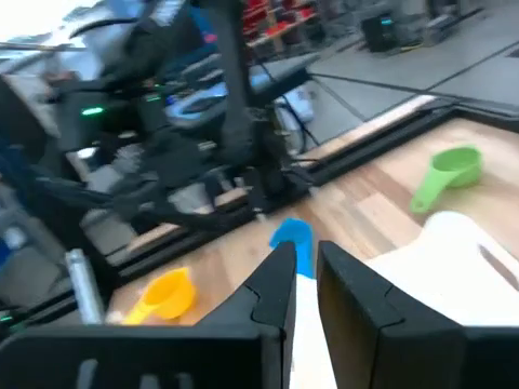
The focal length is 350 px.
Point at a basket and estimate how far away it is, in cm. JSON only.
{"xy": [464, 271], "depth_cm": 34.2}
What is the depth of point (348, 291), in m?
0.07
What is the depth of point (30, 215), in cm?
56.3
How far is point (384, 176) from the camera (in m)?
0.60
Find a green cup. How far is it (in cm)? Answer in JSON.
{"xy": [444, 174], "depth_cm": 47.2}
